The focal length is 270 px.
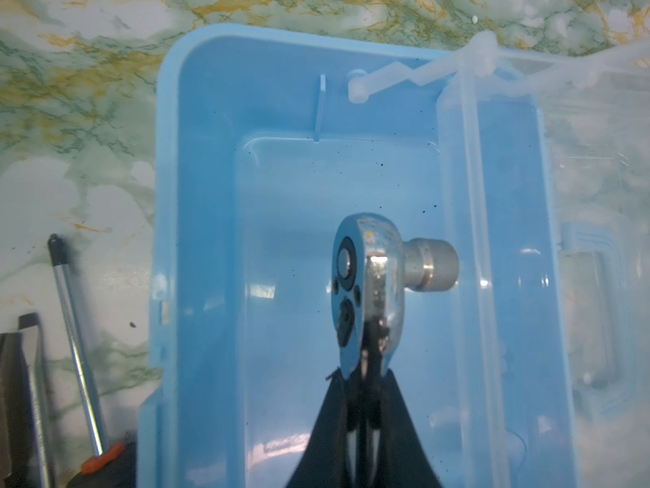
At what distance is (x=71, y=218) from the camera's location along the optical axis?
0.161m

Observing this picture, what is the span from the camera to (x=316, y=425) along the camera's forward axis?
0.236ft

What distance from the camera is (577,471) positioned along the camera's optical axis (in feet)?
0.341

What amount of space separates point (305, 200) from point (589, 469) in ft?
0.876

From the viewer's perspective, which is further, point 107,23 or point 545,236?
point 107,23

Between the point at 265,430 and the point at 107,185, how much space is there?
5.94 inches

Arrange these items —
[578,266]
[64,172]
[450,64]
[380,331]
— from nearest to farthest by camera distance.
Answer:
[380,331] → [450,64] → [64,172] → [578,266]

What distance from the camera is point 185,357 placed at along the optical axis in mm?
100

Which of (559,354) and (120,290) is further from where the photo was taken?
(120,290)

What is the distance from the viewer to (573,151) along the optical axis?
0.621 feet

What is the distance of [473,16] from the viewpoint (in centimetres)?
18.6

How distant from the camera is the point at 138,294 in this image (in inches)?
6.39

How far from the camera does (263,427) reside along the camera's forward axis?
162mm

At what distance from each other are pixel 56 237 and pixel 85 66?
0.287 ft

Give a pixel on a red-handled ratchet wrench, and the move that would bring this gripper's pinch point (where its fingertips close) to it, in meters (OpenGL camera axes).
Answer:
(366, 270), offset (-0.002, 0.039, 0.026)

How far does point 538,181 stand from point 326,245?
11.4cm

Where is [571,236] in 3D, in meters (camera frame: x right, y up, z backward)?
(0.190, 0.005, -0.186)

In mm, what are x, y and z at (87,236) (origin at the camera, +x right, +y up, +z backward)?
(-122, 4, -161)
